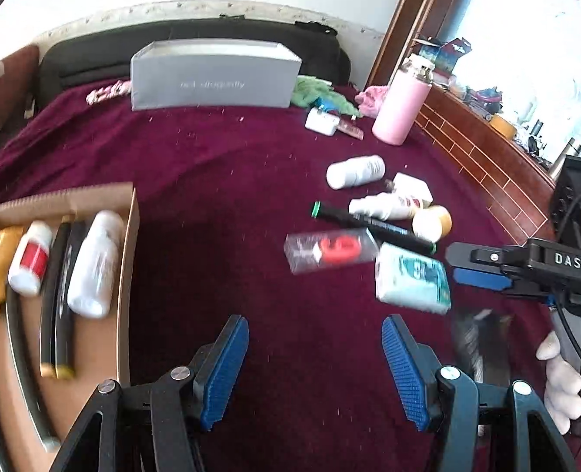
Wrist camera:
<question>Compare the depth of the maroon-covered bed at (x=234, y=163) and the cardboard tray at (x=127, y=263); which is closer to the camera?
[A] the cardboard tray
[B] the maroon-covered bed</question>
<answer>A</answer>
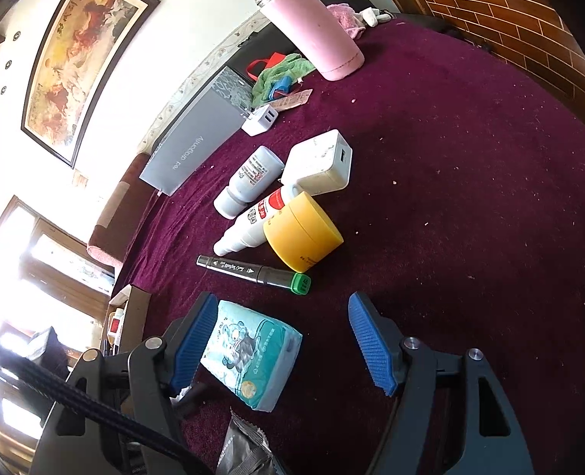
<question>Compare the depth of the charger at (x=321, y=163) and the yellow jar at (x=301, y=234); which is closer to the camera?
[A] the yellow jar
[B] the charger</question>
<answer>A</answer>
